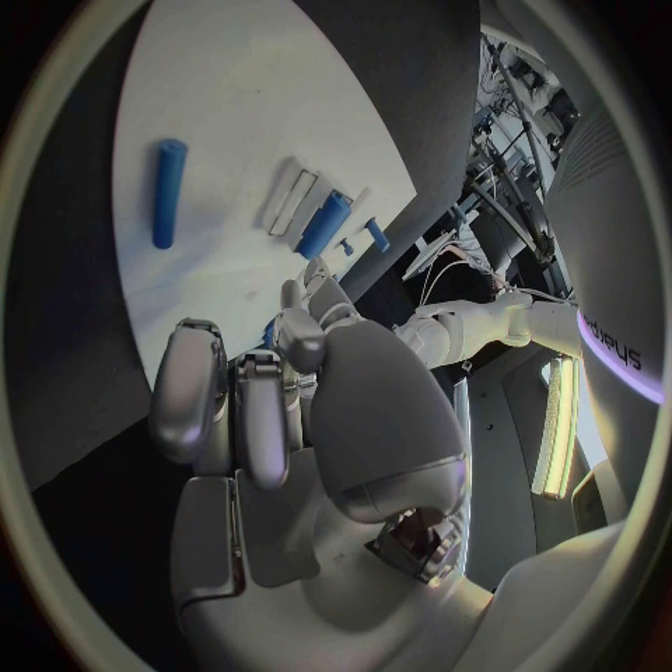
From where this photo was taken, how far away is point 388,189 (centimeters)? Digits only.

22.5

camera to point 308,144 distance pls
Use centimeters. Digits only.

10.9

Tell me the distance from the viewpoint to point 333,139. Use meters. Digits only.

0.116

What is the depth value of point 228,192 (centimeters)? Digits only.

10.1

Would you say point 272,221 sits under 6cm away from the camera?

No

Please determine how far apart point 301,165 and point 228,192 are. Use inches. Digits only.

2.0

